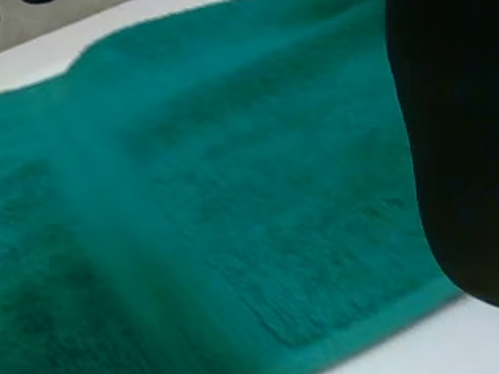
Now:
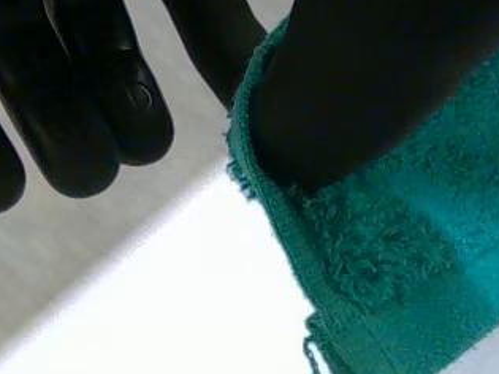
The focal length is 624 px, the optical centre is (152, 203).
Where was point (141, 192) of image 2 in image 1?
out of view
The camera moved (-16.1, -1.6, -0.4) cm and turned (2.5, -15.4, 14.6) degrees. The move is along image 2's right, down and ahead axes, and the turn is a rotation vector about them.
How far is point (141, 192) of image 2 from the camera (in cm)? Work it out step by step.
Same point in image 1: out of view, so can't triangulate
Estimated depth ≈ 71.4 cm
